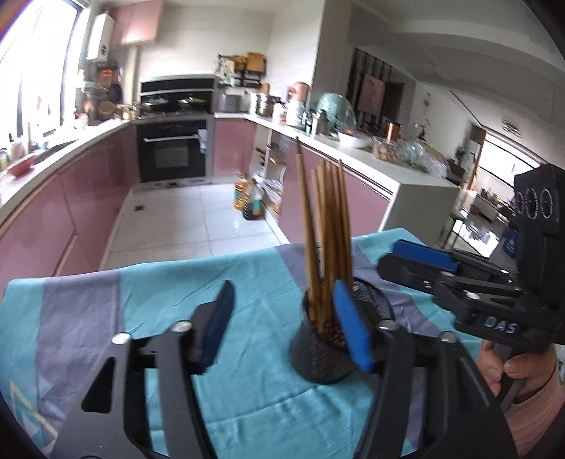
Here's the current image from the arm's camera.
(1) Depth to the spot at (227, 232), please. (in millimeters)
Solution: 1650 mm.
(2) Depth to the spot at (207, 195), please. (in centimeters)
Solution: Approximately 211.2 cm.
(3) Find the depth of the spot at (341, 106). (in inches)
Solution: 56.1 in, roughly.
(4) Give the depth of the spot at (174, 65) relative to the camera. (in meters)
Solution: Roughly 1.790 m from the viewpoint.
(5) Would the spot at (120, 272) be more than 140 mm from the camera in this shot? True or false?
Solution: true
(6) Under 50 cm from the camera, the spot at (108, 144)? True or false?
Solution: false
